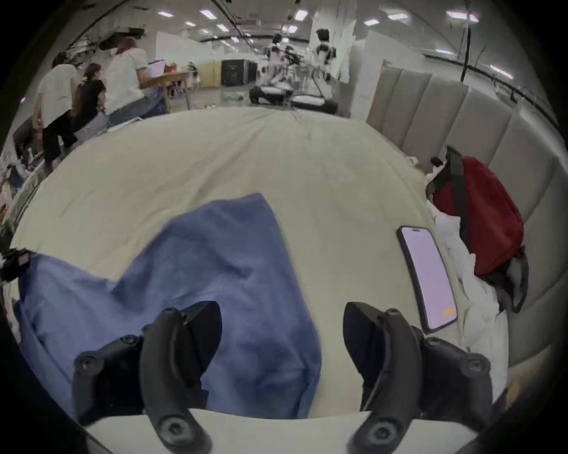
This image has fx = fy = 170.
<question>In this picture, how far from the camera is the surface at (x=160, y=136)?</question>
<answer>It's about 37.6 cm away.</answer>
<question>What's the distance to the surface at (x=161, y=202) from the camera position?</question>
<answer>20.6 cm.</answer>
<question>what is distance of the surface at (x=193, y=268) to the camera</question>
<answer>The depth is 15.2 cm.</answer>
<question>Estimate how far the surface at (x=289, y=306) lies from the surface at (x=193, y=268) in the physical scene.</question>
<answer>I get 10.1 cm.</answer>
<question>Could you estimate how far the surface at (x=289, y=306) is from the camera?</question>
<answer>Looks like 14.1 cm.</answer>
<question>In terms of distance from the camera, does the surface at (x=261, y=89) exceed the surface at (x=320, y=179)?</question>
<answer>yes</answer>
<question>Please report the distance between the lens and the surface at (x=290, y=212).</question>
<answer>About 21.9 cm.</answer>
<question>Determine the distance from the surface at (x=290, y=212) to the surface at (x=161, y=202).</question>
<answer>roughly 19.3 cm</answer>
